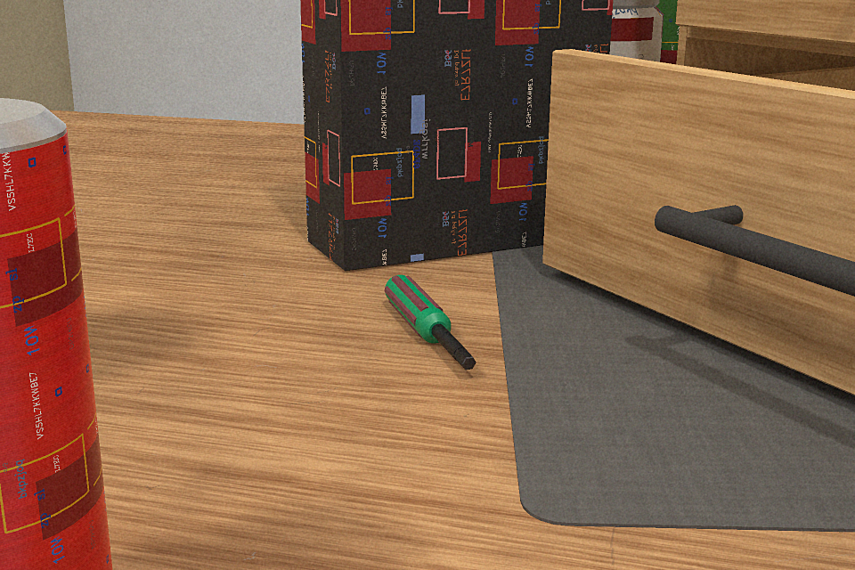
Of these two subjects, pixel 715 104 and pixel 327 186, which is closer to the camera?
pixel 715 104

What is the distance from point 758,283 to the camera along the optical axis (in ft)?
1.37

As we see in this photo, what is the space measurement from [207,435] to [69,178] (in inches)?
6.42

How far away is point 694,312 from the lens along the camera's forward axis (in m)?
0.45

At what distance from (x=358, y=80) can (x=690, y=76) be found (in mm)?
169

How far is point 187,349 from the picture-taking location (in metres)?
0.45

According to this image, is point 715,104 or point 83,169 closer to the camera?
point 715,104

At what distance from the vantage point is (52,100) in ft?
13.04

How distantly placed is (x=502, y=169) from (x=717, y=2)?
140 mm

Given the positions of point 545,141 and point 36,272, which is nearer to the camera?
point 36,272

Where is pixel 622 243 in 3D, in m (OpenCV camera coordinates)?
(0.091, -0.019, 0.485)

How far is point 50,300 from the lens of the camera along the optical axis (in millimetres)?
220

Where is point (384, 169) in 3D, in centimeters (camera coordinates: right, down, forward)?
(-2.2, -6.0, 53.9)

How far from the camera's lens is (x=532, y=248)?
0.59 m

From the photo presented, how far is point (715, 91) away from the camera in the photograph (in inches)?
16.58

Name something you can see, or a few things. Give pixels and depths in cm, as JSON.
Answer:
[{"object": "screwdriver", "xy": [425, 317], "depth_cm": 44.9}]

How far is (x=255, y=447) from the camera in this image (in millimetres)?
362

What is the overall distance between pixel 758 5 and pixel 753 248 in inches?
6.97
